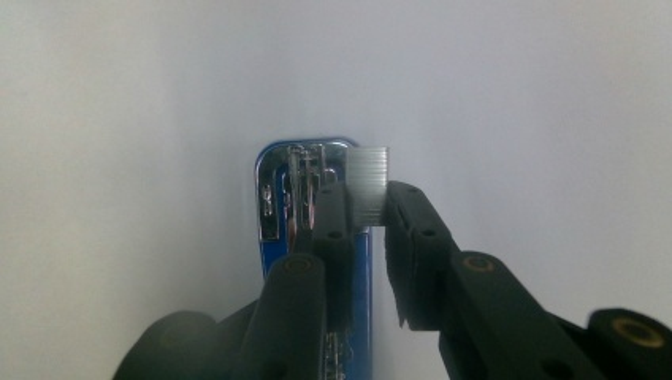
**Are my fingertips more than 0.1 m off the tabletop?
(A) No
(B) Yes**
A

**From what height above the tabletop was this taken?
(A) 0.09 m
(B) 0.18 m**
B

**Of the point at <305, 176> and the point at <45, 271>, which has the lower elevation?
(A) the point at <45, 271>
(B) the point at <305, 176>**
A

